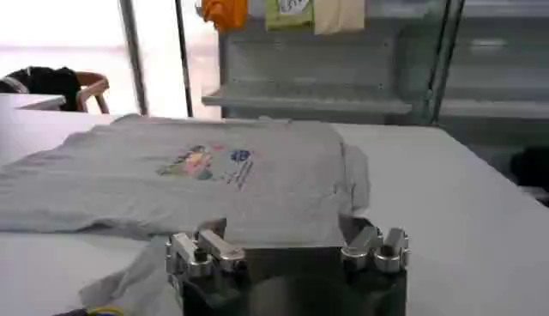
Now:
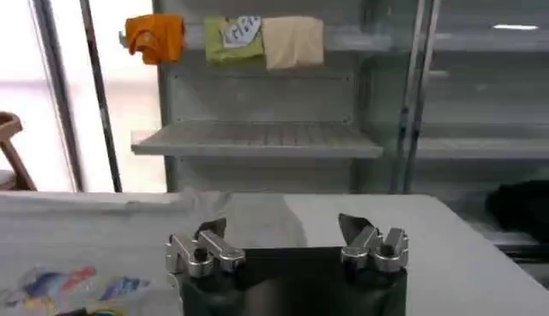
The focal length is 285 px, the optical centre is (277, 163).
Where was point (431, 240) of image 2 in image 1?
[426, 146]
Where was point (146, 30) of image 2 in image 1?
[218, 1]
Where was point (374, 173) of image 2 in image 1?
hidden
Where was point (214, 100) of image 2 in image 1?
[265, 63]
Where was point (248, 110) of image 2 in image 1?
[294, 72]
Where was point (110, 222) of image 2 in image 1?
[218, 130]
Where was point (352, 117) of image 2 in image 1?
[388, 80]
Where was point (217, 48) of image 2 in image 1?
[274, 16]
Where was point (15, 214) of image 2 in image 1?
[158, 124]
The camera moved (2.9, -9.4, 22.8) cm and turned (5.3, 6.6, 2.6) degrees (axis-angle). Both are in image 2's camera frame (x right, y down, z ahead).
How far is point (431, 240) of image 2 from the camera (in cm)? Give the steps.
In image 1: (426, 146)
Lens distortion: small
Corrected for the turn = (426, 146) rotated by (-5.3, -6.6, -2.6) degrees = (386, 167)
Shift in y = 167 - 240 = -73 px
Pixels from centre = 167 - 163 = 4 px
Depth = (focal length * move down - pixels from centre * move ahead) / shift = (285 * (-9.4) - 4 * 22.8) / (-73) = (-2679 - 91.2) / (-73) = -2770.2 / (-73) = 37.9 cm
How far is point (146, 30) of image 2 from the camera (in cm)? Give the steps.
In image 1: (218, 1)
Lens distortion: small
Corrected for the turn = (218, 1) rotated by (-5.3, -6.6, -2.6) degrees = (180, 33)
Shift in x = 180 - 146 = 34 px
Pixels from centre = 180 - 277 = -97 px
Depth = (focal length * move right - pixels from centre * move ahead) / shift = (285 * 2.9 - (-97) * 22.8) / 34 = (826.5 - (-2211.6)) / 34 = 3038.1 / 34 = 89.4 cm
